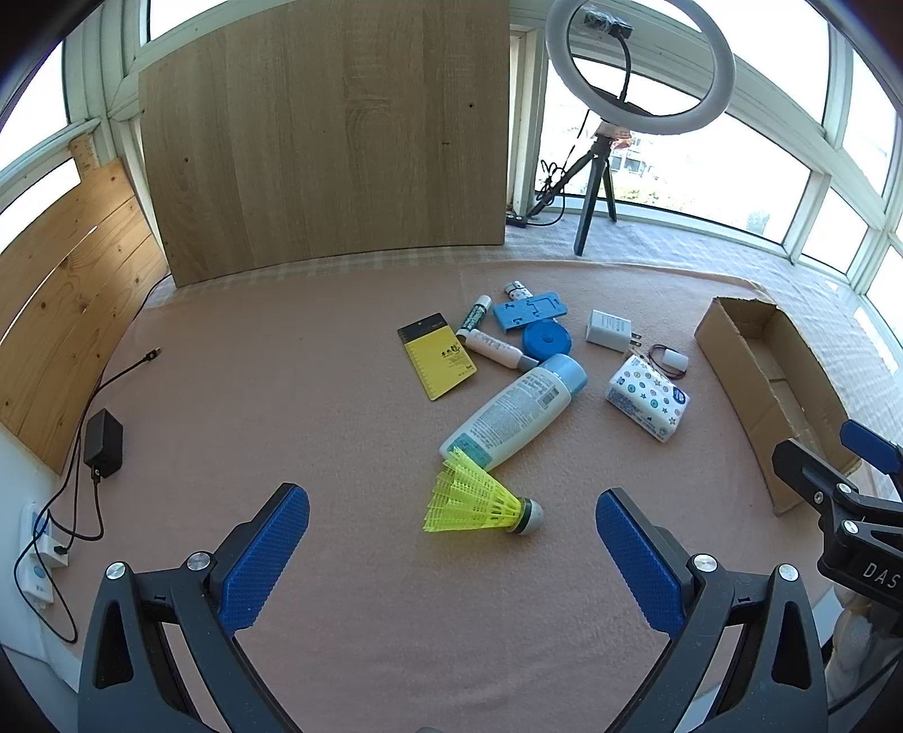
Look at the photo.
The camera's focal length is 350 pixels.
(1) Which side of the white charger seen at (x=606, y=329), right or left in the image, would need padding to protect it from a sideways knock against the yellow notepad?
Solution: Left.
(2) If an object at the centre and the white charger were listed from left to right, would the white charger be listed after or before the centre object?
Solution: After.
